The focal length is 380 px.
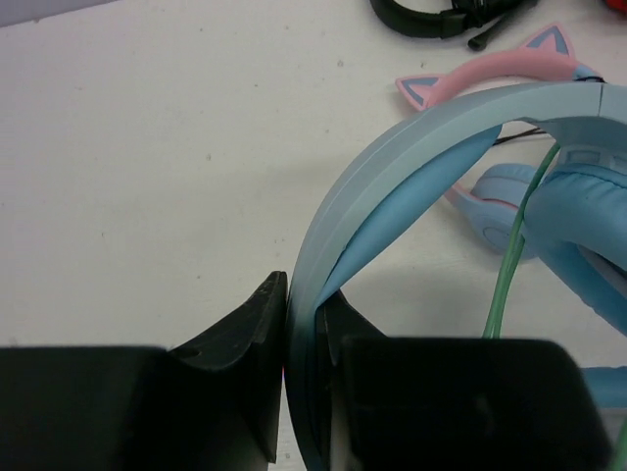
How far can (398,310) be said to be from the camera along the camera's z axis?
1.176ft

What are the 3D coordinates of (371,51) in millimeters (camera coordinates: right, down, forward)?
(61, -209, 420)

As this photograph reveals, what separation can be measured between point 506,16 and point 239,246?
1.175 ft

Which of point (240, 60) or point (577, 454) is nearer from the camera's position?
point (577, 454)

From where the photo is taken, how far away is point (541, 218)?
0.154 m

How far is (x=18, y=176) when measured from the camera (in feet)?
1.459

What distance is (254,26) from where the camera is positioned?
448 millimetres

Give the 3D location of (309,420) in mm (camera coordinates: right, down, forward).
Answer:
(-2, 54, 115)

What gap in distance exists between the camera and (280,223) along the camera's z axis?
0.391 m

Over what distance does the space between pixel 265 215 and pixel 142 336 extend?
6.86 inches

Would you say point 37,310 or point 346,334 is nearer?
point 346,334

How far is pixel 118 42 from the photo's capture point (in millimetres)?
468

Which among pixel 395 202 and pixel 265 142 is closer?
pixel 395 202

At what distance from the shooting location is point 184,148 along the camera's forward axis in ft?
1.391

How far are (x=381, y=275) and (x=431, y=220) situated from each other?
0.238 ft

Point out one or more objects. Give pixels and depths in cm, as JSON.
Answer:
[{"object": "headphones", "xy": [392, 147], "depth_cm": 10.4}, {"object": "table", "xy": [147, 147], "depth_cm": 43.0}]

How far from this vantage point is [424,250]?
0.367 meters

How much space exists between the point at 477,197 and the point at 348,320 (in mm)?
264
